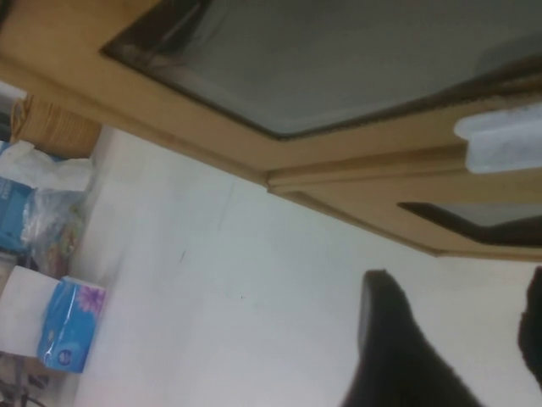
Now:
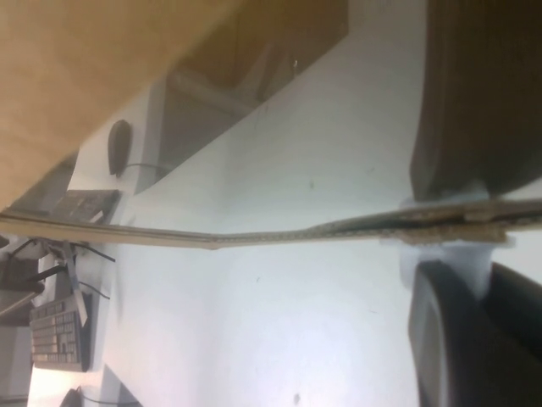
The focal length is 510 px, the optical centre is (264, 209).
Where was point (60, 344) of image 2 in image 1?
out of view
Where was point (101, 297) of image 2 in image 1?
out of view
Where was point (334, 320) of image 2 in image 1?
out of view
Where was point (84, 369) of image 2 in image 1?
out of view
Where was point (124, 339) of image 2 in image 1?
out of view
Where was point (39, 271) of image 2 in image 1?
out of view
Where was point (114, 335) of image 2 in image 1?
out of view
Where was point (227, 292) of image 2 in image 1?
out of view
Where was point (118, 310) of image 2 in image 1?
out of view
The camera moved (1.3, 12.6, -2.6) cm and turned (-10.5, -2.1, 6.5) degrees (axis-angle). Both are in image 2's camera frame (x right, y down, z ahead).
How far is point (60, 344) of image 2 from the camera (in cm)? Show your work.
Same point in image 1: out of view, so can't triangulate
Estimated depth ≈ 107.8 cm
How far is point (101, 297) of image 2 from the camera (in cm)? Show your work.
Same point in image 1: out of view, so can't triangulate
Estimated depth ≈ 95.3 cm
